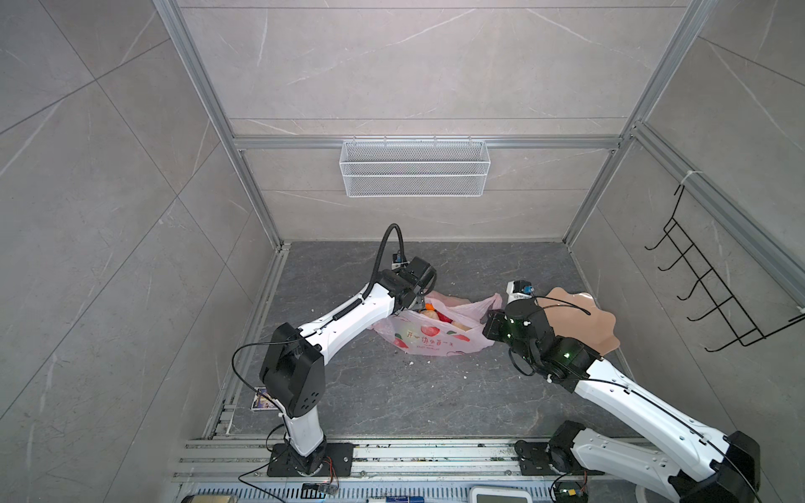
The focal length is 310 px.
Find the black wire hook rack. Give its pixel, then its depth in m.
(747, 333), 0.593 m
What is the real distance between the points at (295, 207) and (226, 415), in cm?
69.5
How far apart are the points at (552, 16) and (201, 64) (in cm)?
87.6
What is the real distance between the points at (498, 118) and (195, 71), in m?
0.82
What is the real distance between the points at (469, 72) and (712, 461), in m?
0.90
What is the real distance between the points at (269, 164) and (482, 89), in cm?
70.0
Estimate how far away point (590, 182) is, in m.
1.07
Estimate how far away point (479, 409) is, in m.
0.83
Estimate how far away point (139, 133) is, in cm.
63.2
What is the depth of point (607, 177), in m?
1.02
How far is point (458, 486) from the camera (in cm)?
71.9
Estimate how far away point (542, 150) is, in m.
0.97
